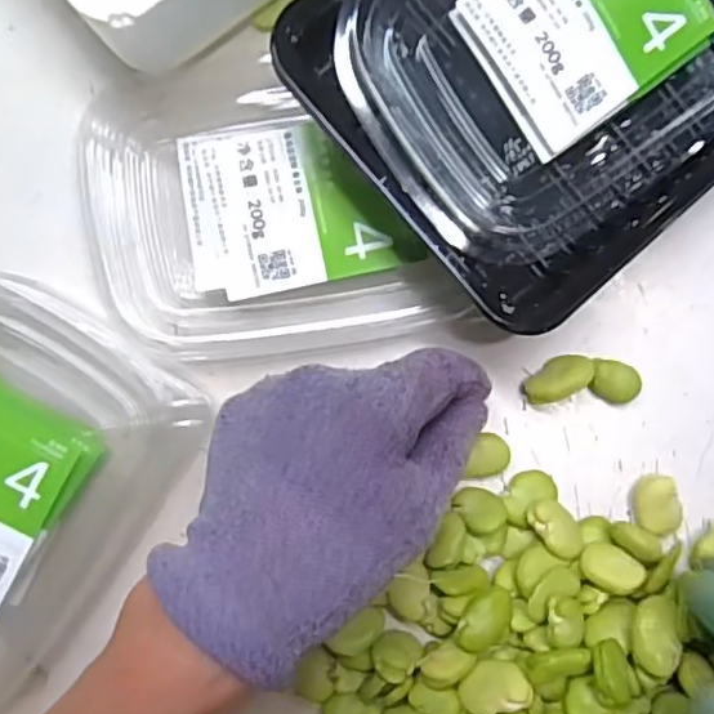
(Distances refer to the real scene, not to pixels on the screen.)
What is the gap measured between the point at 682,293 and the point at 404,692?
0.196 meters

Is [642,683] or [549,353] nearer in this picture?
[642,683]

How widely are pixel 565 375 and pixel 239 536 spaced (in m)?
0.146

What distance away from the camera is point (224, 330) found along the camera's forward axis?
318 millimetres

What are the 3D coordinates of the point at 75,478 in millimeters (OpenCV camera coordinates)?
(-109, 49, 296)

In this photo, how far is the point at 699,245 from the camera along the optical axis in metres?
0.300

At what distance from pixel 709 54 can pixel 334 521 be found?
0.720ft

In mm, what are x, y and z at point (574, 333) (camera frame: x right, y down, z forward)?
(90, -8, 303)

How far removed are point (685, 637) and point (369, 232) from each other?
0.195 meters

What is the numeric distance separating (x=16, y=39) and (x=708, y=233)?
0.973ft

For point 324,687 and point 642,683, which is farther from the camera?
point 324,687

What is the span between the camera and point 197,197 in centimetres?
30.6

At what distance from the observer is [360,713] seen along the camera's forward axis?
292mm

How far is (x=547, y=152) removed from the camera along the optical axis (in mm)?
272

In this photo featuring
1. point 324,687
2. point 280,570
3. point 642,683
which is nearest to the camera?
point 280,570

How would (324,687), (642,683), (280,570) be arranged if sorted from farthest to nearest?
(324,687) > (642,683) > (280,570)

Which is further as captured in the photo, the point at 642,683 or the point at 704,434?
the point at 704,434

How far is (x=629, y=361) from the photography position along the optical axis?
30.1cm

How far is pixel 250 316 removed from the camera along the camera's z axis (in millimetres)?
318

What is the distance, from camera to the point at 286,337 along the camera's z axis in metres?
0.318

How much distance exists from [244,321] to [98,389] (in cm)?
6.3

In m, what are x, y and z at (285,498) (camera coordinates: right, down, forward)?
(-0.021, 0.043, 0.220)

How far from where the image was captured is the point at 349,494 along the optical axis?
0.721ft
